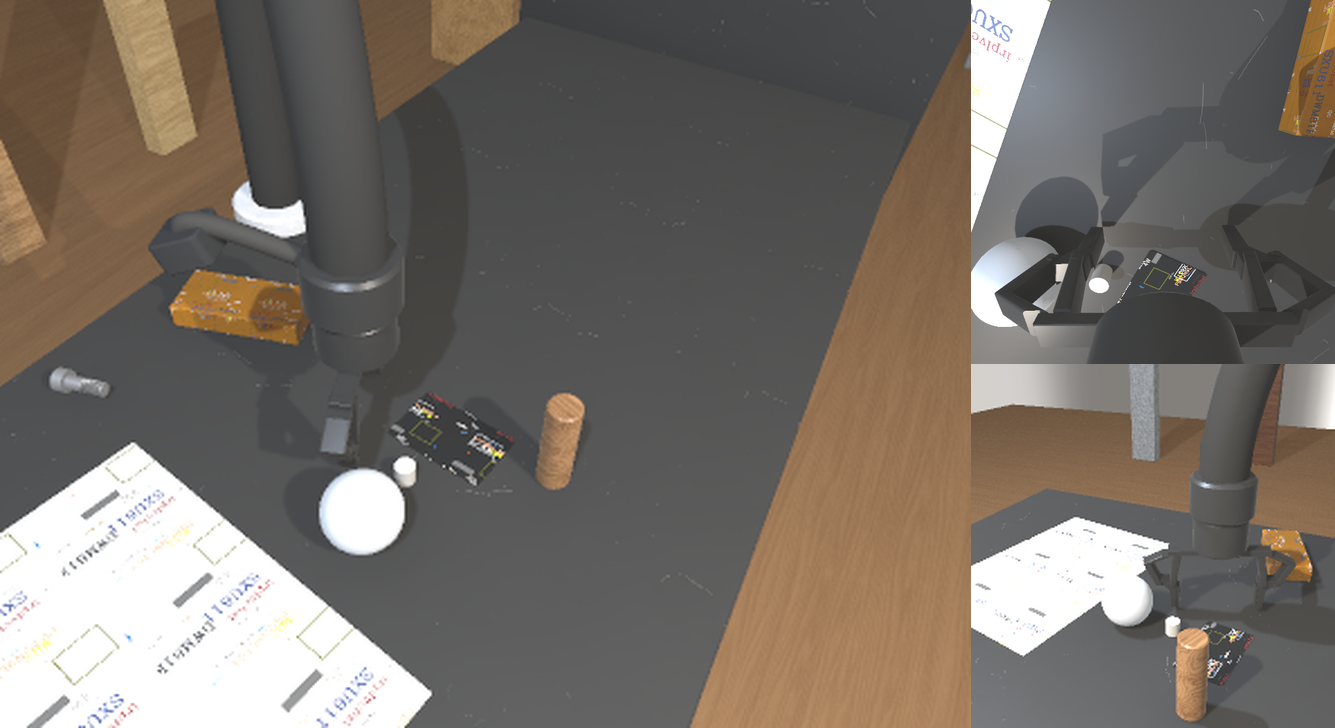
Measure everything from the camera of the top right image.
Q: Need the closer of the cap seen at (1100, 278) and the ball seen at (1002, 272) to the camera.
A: The ball, it seems.
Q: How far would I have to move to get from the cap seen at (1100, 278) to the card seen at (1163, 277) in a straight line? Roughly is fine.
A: Straight line: 5 cm.
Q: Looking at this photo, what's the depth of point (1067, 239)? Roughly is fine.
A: Point (1067, 239) sits about 18 cm away.
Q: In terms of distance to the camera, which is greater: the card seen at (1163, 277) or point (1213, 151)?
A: It would be the card seen at (1163, 277).
